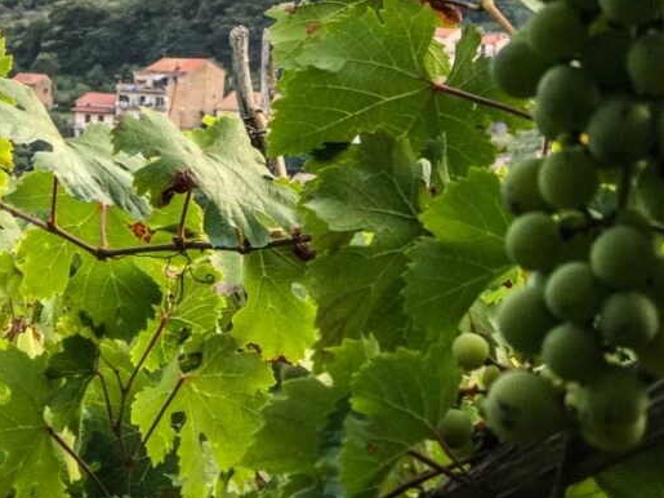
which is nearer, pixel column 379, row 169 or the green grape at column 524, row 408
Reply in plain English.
That would be the green grape at column 524, row 408.
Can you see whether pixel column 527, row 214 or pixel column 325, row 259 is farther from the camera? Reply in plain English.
Pixel column 325, row 259 is the farther one.
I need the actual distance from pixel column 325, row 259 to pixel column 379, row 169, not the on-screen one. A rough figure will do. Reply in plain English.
Just about 0.04 metres.
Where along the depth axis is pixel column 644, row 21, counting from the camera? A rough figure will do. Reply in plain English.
The camera is 0.38 metres from pixel column 644, row 21.
